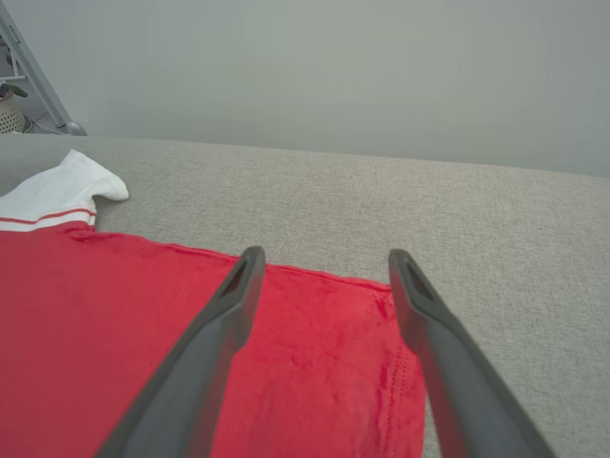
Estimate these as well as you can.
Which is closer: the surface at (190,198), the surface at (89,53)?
the surface at (190,198)
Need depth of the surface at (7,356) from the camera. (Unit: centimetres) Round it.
20 cm
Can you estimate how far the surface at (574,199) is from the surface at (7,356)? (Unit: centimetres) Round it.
48 cm
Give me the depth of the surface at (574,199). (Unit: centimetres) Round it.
29 cm
